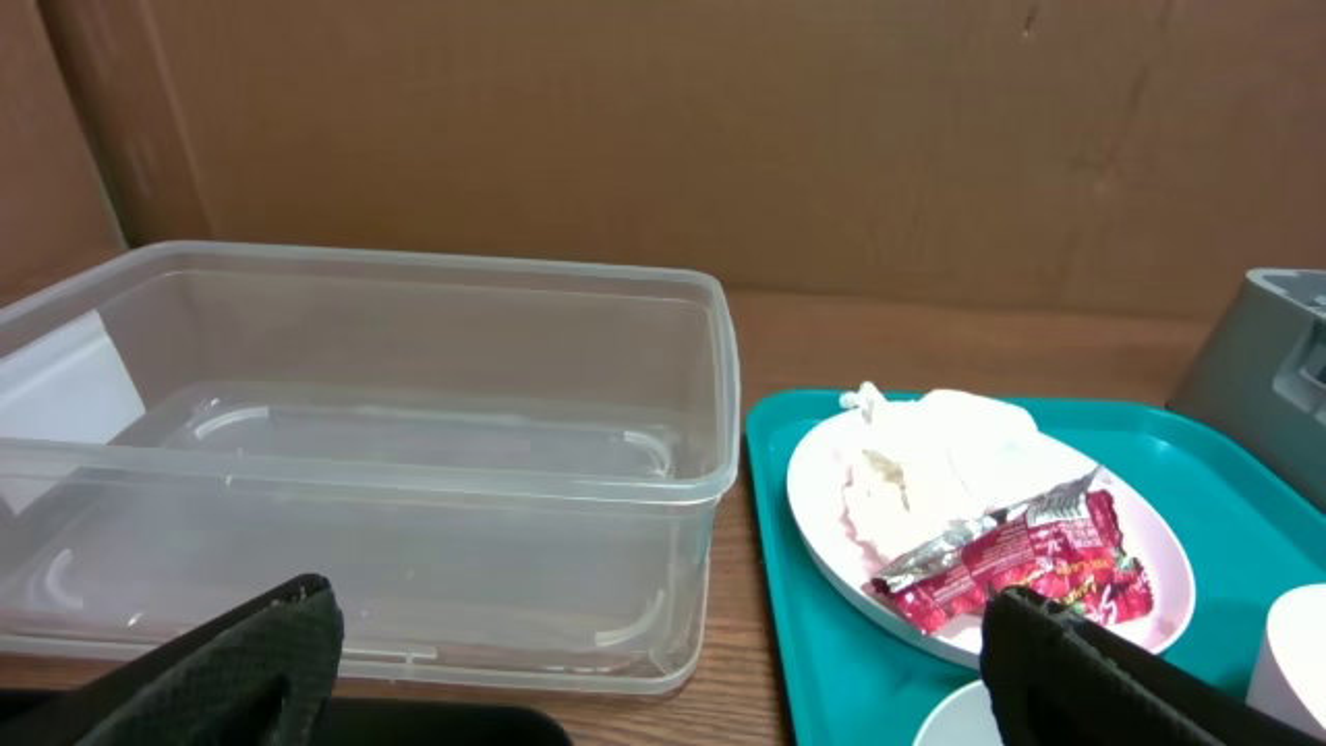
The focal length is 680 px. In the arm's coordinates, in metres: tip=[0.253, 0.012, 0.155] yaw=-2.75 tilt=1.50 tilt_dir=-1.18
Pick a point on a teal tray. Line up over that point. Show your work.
Teal tray: pixel (867, 684)
Going straight down, the gripper lands: below the picture
Offset right in the picture: about 0.093 m
Offset up in the picture: about 0.107 m
Picture right, in the arm's axes = (cos(yaw), sin(yaw)) = (cos(-2.75), sin(-2.75)) = (-0.924, -0.382)
Picture up, in the arm's axes = (-sin(yaw), cos(yaw)) = (0.382, -0.924)
Move = offset right * picture right + offset up * picture up = 0.093 * (-0.924, -0.382) + 0.107 * (0.382, -0.924) = (-0.045, -0.134) m
Goal = tip + move = (0.253, 0.012) + (-0.045, -0.134) = (0.208, -0.122) m
Distance to move = sqrt((-0.045)^2 + (-0.134)^2) = 0.141 m
Lined up before moving (within 0.02 m)? 0.141 >= 0.02, so no
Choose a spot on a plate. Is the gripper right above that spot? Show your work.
Plate: pixel (1043, 465)
Going straight down, the gripper lands: below the picture
Offset right in the picture: about 0.221 m
Offset up in the picture: about 0.237 m
Picture right, in the arm's axes = (cos(yaw), sin(yaw)) = (cos(-2.75), sin(-2.75)) = (-0.924, -0.382)
Picture up, in the arm's axes = (-sin(yaw), cos(yaw)) = (0.382, -0.924)
Move = offset right * picture right + offset up * picture up = 0.221 * (-0.924, -0.382) + 0.237 * (0.382, -0.924) = (-0.114, -0.303) m
Goal = tip + move = (0.253, 0.012) + (-0.114, -0.303) = (0.139, -0.291) m
Distance to move = sqrt((-0.114)^2 + (-0.303)^2) = 0.324 m
Lined up (within 0.02 m)? 0.324 >= 0.02, so no
